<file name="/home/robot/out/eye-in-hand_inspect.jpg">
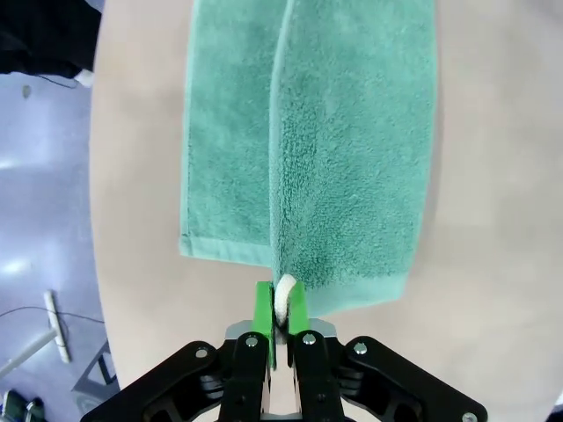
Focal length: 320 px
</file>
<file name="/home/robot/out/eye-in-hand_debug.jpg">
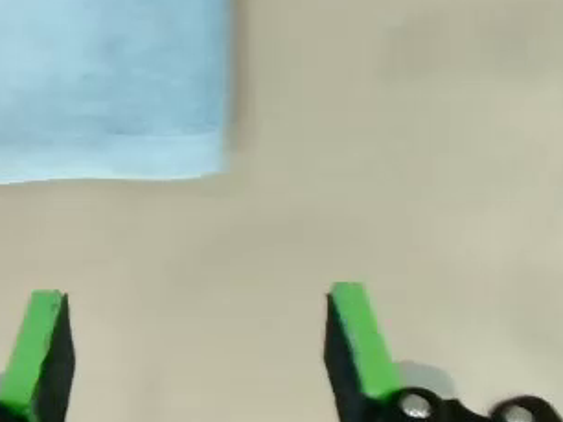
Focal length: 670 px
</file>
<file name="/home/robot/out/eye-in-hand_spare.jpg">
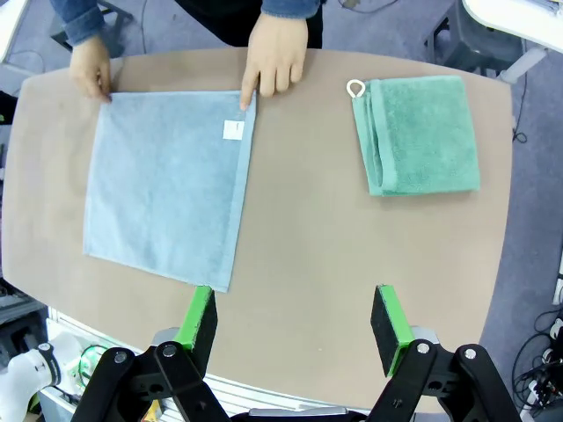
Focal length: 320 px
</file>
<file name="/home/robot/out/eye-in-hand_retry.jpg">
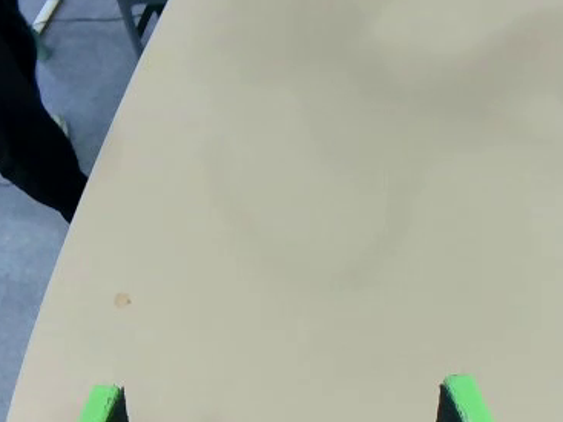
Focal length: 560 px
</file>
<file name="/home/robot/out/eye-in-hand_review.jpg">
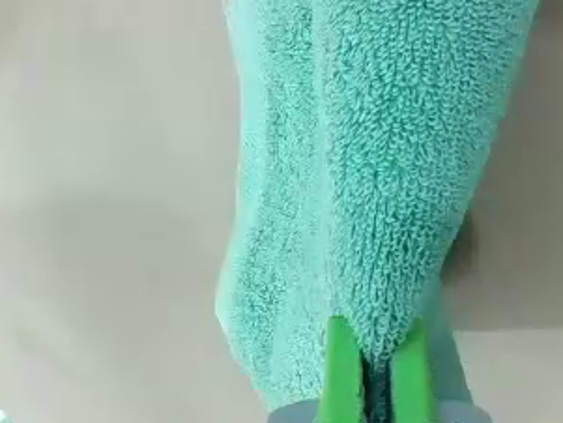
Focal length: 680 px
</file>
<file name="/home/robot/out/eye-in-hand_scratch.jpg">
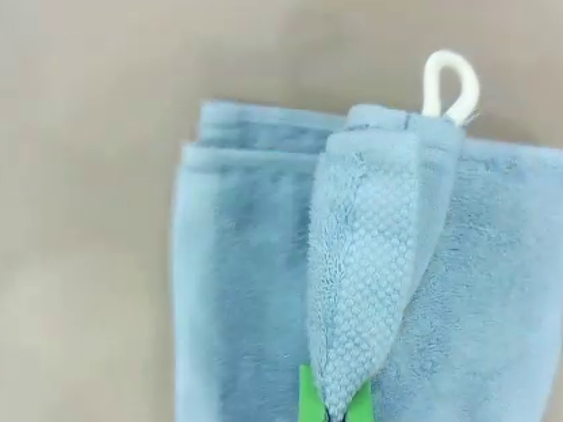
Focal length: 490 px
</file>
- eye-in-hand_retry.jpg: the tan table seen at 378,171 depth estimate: 605 mm
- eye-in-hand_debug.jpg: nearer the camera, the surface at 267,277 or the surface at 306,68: the surface at 306,68
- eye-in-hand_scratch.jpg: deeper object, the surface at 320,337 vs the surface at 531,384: the surface at 531,384
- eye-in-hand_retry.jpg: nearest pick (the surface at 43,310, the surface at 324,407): the surface at 324,407
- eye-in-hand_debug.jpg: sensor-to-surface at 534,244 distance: 354 mm
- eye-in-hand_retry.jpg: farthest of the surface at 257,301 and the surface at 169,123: the surface at 169,123
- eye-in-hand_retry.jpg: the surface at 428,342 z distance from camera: 515 mm
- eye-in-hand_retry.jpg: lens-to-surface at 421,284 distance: 542 mm
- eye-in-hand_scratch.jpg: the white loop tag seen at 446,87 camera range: 206 mm
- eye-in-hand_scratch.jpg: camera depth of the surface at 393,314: 129 mm
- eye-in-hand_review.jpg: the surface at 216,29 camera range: 294 mm
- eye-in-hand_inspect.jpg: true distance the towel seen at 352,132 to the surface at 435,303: 166 mm
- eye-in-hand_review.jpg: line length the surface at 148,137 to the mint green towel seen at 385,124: 241 mm
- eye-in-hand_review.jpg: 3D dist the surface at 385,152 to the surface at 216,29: 185 mm
